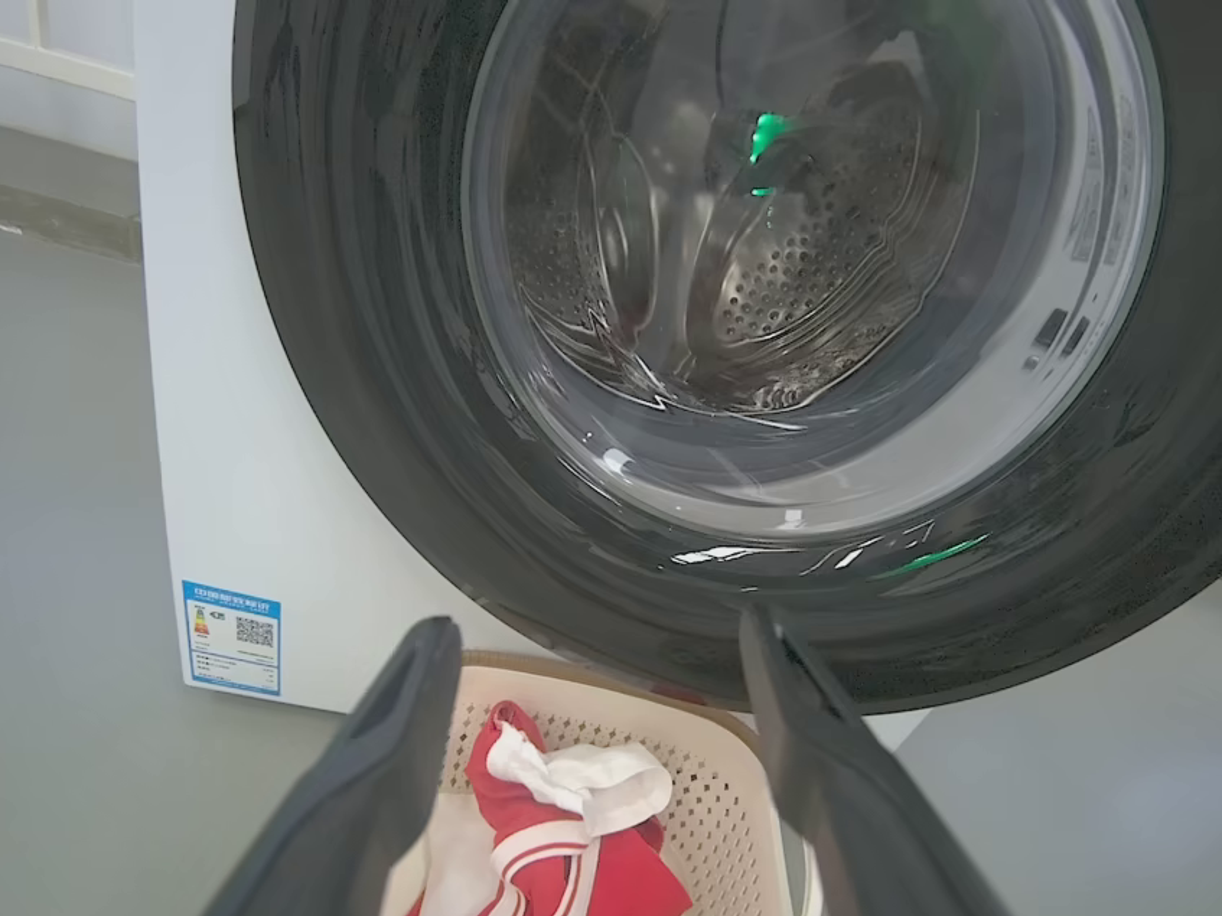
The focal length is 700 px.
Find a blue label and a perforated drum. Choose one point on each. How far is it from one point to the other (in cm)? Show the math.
Blue label: at (235, 636), depth ≈ 49.7 cm
Perforated drum: at (798, 273), depth ≈ 38.2 cm
Difference across the image ≈ 43.3 cm
Depth difference = 49.7 − 38.2 = 11.5 cm
Total distance = √(difference across the image² + depth difference²) = √(43.3² + 11.5²) = 44.8 cm
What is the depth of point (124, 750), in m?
0.491
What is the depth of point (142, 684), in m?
0.533
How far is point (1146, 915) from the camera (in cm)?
64.9
